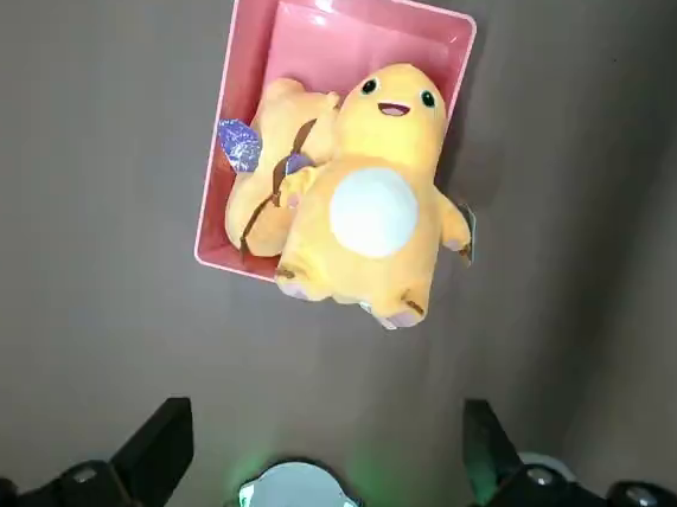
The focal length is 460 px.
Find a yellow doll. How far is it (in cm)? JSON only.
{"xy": [372, 222], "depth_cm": 39.1}
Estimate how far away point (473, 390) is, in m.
0.66
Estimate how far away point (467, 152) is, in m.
0.58
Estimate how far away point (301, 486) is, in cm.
68.2
